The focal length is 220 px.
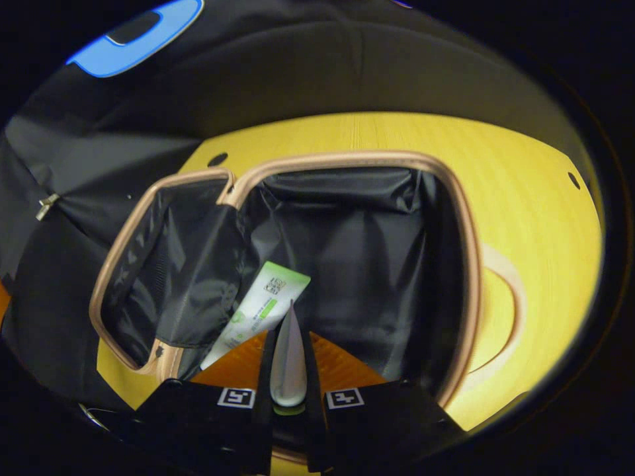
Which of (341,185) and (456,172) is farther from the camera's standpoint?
(456,172)

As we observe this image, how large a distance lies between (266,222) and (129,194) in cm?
51.5

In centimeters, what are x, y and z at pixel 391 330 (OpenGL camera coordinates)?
(6.6, -8.8, -15.9)

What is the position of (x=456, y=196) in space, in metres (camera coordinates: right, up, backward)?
(0.115, 0.039, -0.143)

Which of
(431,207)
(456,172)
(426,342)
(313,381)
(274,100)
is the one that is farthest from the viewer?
(274,100)

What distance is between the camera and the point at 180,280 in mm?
149

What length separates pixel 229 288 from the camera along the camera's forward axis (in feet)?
0.604

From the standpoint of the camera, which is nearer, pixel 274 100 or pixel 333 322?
pixel 333 322

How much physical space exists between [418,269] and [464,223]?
0.067 metres

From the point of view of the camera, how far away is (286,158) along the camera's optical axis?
0.691 ft

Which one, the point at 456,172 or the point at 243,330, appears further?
the point at 456,172

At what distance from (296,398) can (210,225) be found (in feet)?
0.564

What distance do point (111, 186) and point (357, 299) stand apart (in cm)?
64.2

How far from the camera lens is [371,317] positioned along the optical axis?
6.70 inches

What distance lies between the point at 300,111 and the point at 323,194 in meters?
0.279

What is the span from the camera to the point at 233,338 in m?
0.157

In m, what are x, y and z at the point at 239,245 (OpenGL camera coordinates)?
(-0.077, -0.008, -0.201)

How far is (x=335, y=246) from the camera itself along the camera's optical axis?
21.5cm

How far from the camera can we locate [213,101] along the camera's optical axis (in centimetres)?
30.0

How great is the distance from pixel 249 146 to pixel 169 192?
0.200 meters

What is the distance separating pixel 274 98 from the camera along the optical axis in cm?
31.7

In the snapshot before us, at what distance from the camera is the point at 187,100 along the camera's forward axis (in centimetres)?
27.5

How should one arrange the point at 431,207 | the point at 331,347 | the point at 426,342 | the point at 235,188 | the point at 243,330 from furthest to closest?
the point at 235,188, the point at 431,207, the point at 243,330, the point at 426,342, the point at 331,347
